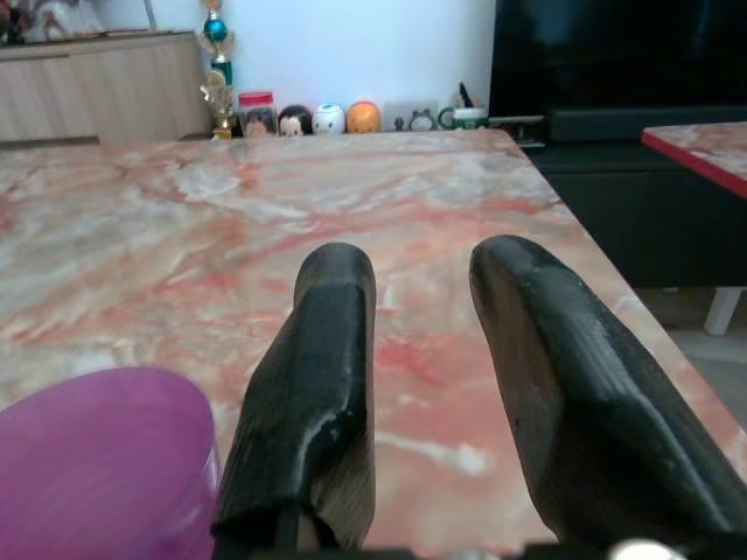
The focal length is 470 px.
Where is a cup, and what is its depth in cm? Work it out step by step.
Position in the image: (465, 119)
Edges: (438, 118), (487, 118)
Size in the image = 487 - 438 = 49 px
True size: about 13.3 cm
Depth = focal length * true size / size in the image = 470 * 13.3 / 49 = 127.6 cm
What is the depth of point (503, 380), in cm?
9.4
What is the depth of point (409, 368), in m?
0.253
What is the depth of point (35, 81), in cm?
81.1
